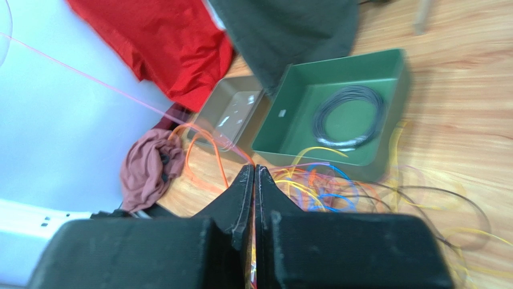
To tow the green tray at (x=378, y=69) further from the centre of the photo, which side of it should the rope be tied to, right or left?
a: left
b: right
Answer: b
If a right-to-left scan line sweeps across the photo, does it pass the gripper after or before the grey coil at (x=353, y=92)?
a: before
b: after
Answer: b
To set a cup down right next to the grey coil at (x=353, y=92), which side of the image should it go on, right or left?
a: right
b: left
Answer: a
